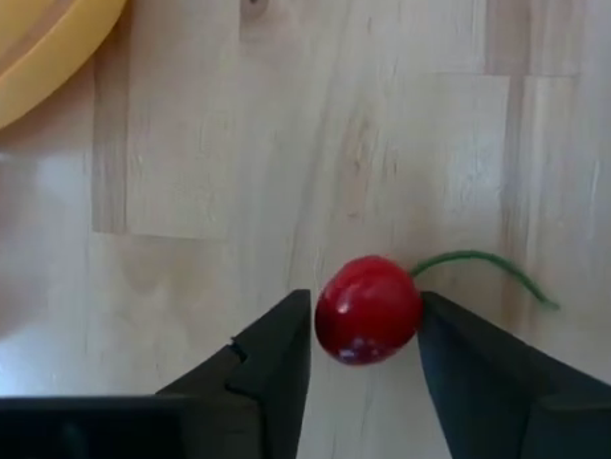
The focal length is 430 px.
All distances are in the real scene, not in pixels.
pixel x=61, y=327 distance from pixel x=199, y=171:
66 millimeters
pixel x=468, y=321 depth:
84 millimeters
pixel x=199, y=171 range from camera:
123 millimeters
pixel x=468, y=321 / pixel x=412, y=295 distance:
18 millimeters
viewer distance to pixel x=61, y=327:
135 millimeters
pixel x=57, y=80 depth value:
114 millimeters
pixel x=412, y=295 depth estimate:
99 millimeters
